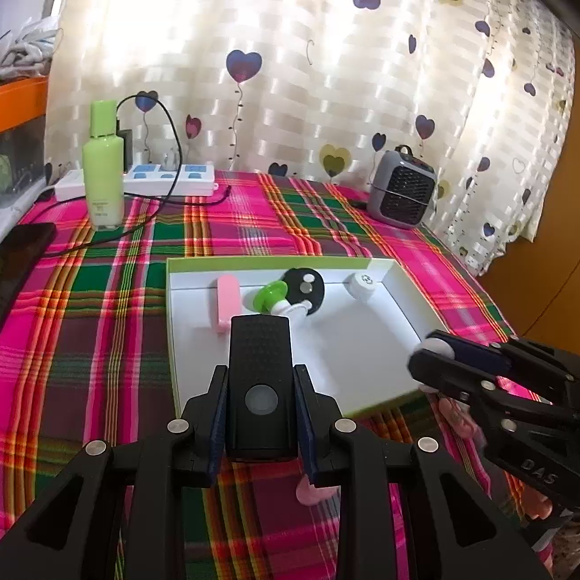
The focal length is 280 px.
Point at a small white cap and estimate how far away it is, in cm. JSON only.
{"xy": [362, 284], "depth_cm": 26.1}
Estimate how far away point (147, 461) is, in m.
0.06
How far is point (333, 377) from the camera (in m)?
0.20
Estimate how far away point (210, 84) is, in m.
0.36
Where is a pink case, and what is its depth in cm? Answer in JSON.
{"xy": [229, 288], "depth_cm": 21.2}
